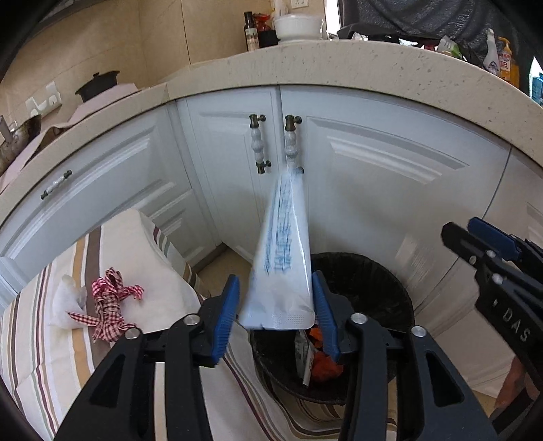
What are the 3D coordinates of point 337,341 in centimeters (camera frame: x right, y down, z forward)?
(2.4, 4.3, 6.8)

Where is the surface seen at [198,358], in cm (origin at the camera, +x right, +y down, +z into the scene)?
(-2.8, 4.8, 6.2)

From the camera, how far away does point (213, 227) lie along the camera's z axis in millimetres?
863

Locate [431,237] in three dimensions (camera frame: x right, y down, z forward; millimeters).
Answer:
(238, 14, 250)

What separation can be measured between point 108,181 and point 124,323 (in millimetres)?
509

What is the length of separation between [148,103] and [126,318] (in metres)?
0.555

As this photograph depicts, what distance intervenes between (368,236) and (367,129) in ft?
0.613

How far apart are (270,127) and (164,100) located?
37.9 centimetres

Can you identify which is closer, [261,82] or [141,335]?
[141,335]

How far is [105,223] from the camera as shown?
25.8 cm

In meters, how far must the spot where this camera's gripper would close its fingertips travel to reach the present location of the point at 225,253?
0.881

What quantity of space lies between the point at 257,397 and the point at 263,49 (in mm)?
437

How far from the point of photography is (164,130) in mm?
515

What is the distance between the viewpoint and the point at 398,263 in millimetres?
323

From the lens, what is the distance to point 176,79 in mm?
390

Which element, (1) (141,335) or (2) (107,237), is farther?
(2) (107,237)

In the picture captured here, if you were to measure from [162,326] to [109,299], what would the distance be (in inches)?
2.23

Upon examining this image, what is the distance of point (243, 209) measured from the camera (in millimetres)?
597

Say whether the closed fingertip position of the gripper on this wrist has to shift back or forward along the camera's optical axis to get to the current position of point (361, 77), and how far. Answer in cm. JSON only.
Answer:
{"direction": "forward", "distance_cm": 3.9}

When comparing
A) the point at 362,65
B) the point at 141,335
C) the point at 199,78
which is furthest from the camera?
the point at 199,78

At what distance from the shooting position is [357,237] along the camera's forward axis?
1.192 ft

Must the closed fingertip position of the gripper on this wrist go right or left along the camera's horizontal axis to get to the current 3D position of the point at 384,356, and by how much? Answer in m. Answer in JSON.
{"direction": "right", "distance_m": 0.038}

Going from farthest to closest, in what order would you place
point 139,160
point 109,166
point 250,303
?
point 139,160, point 109,166, point 250,303

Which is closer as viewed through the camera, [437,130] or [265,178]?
[437,130]

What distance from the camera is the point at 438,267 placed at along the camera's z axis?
26.2 cm

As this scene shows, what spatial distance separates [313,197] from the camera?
1.258 feet

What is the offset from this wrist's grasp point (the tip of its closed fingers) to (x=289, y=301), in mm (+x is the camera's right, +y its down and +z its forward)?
(9, 6, -21)
